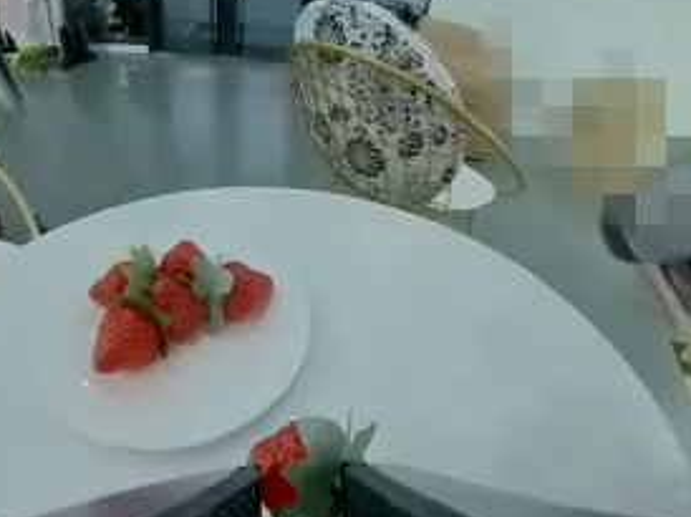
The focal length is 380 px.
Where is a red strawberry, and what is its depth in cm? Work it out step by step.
Position in the image: (170, 296)
Endpoints: (162, 272), (193, 335)
Span in pixels = sqrt((193 - 162)^2 + (335 - 272)^2) = 70 px
True span: about 3.7 cm
Distance = focal length * true span / span in pixels = 380 * 3.7 / 70 = 20.1 cm
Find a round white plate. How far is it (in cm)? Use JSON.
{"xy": [208, 387], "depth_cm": 17.8}
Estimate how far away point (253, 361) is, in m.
0.19
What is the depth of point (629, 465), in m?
0.17
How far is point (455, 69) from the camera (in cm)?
183.0
